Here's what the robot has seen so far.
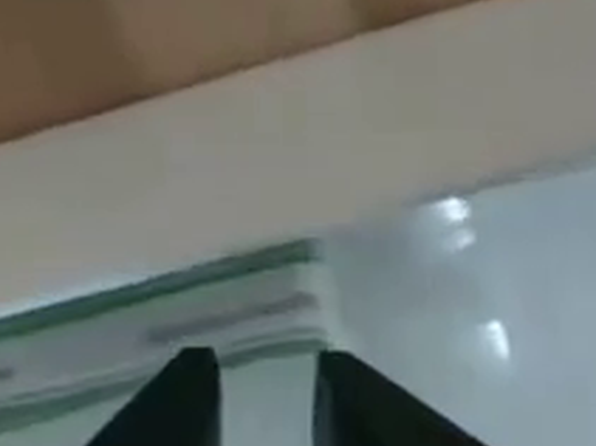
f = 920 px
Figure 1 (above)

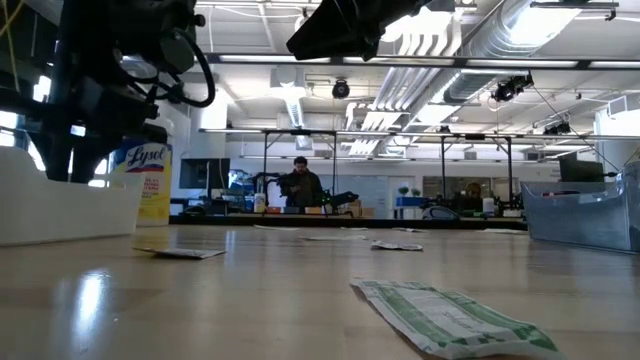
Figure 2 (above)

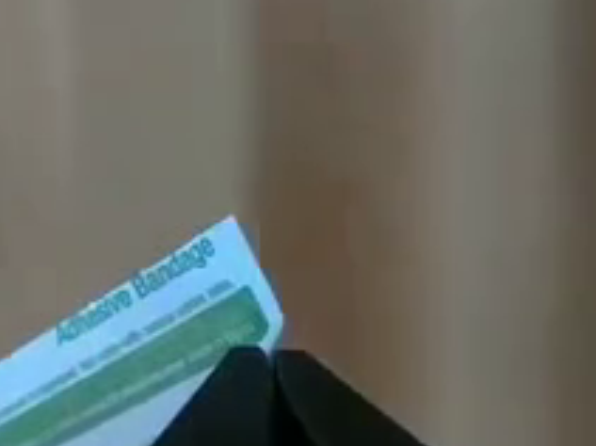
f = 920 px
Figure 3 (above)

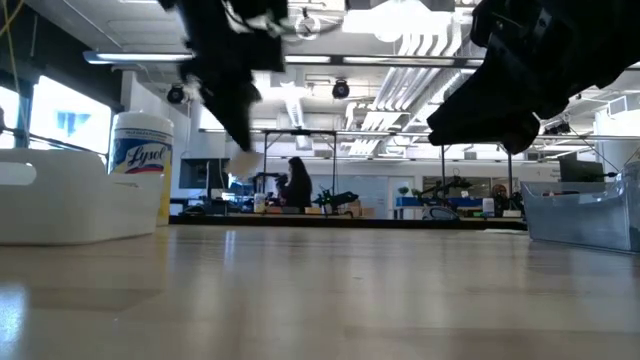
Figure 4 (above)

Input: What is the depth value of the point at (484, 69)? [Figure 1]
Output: The depth of the point at (484, 69) is 10.7cm.
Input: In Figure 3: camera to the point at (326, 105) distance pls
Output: From the lens, the point at (326, 105) is about 21.5cm away.
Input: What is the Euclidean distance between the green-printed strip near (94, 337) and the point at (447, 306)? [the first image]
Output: In the real scene, the green-printed strip near (94, 337) and the point at (447, 306) are separated by 5.8cm, point to point.
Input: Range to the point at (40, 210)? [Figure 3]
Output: The depth of the point at (40, 210) is 21.6cm.
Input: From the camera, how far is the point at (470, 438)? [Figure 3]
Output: The point at (470, 438) is at a depth of 21.3cm.
